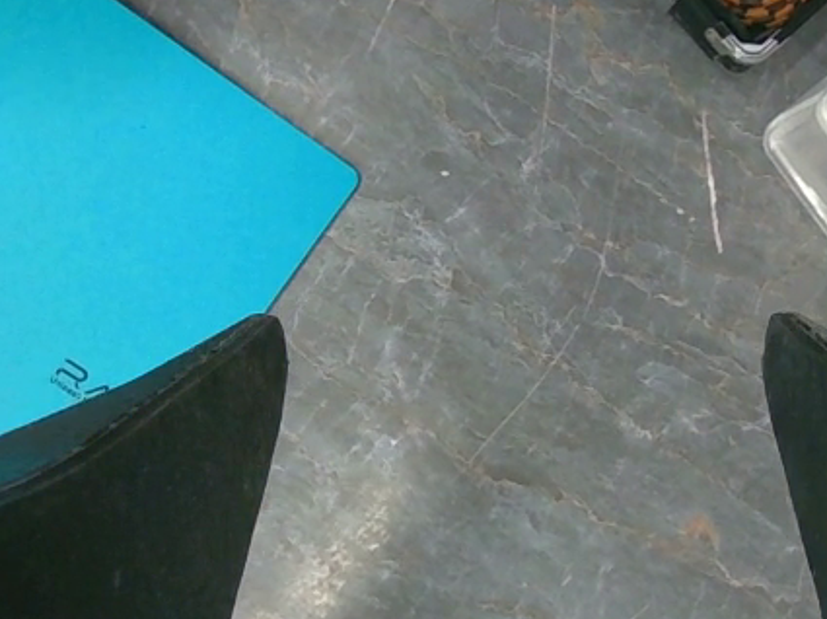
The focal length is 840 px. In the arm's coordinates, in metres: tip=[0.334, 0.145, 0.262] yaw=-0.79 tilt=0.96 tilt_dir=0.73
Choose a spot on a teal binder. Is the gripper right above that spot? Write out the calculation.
Teal binder: pixel (18, 203)
Where the gripper would land: (492, 306)
Gap right in the picture: about -0.215 m
Gap up in the picture: about 0.047 m
Picture right, in the arm's axes = (cos(yaw), sin(yaw)) = (cos(-0.79), sin(-0.79)) = (0.704, -0.710)
Picture up, in the arm's axes = (-sin(yaw), cos(yaw)) = (0.710, 0.704)
Move = gap right * picture right + gap up * picture up = -0.215 * (0.704, -0.710) + 0.047 * (0.710, 0.704) = (-0.118, 0.186) m
Goal = tip + move = (0.334, 0.145) + (-0.118, 0.186) = (0.216, 0.331) m
Length of the move = sqrt((-0.118)^2 + 0.186^2) = 0.220 m
Lined up (within 0.02 m)? 0.220 >= 0.02, so no
